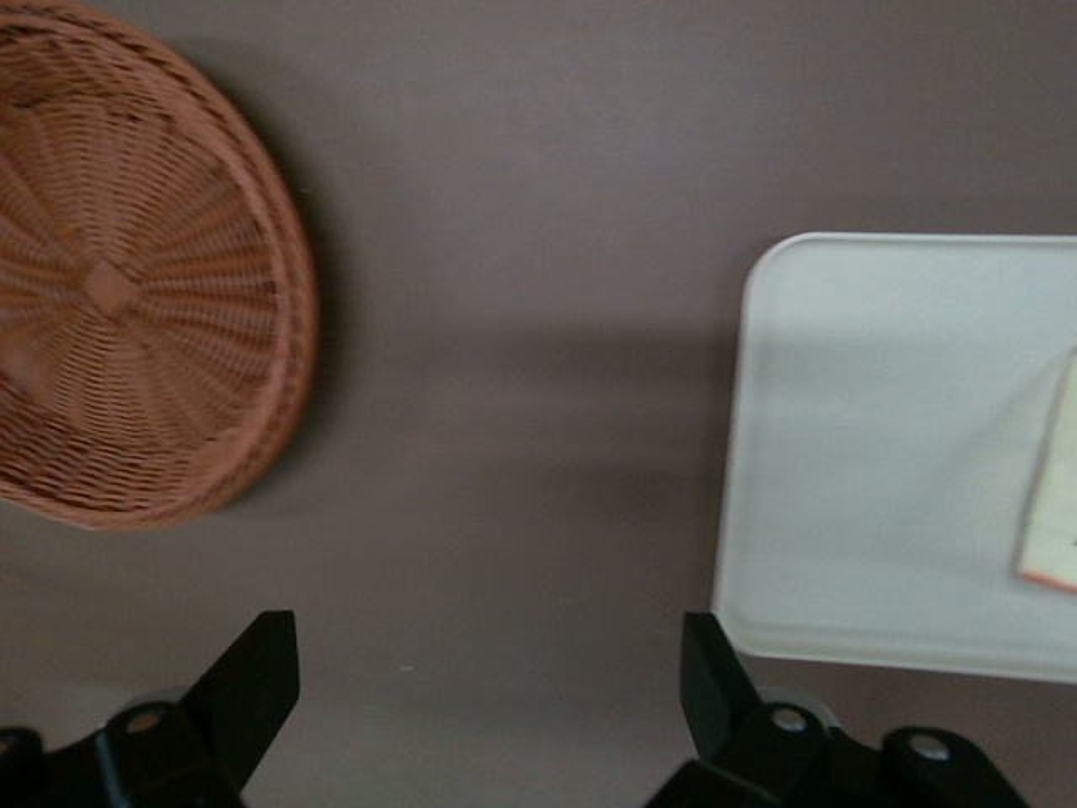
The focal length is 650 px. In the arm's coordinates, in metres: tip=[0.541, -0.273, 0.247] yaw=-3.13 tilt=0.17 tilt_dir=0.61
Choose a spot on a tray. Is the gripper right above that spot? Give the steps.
Tray: pixel (875, 438)
Where the gripper would land: (576, 394)
Error right in the image ≈ 0.177 m
Error up in the image ≈ -0.022 m
Image right, in the arm's axes = (cos(yaw), sin(yaw)) = (cos(-3.13), sin(-3.13)) = (-1.000, -0.012)
Image up, in the arm's axes = (-sin(yaw), cos(yaw)) = (0.012, -1.000)
Move = error right * image right + error up * image up = 0.177 * (-1.000, -0.012) + (-0.022) * (0.012, -1.000) = (-0.177, 0.020) m
Target = tip + move = (0.541, -0.273) + (-0.177, 0.020) = (0.364, -0.253) m
Length of the move = sqrt((-0.177)^2 + 0.020^2) = 0.178 m
Lined up (within 0.02 m)? 0.178 >= 0.02, so no
